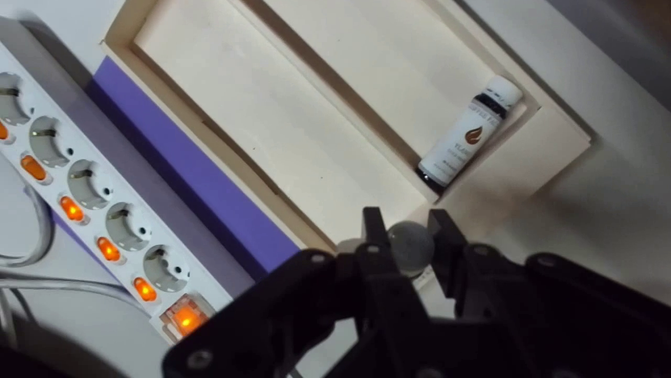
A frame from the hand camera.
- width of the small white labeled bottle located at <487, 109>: 2 centimetres.
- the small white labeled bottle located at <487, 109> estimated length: 8 centimetres.
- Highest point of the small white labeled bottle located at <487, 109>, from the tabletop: 3 centimetres.
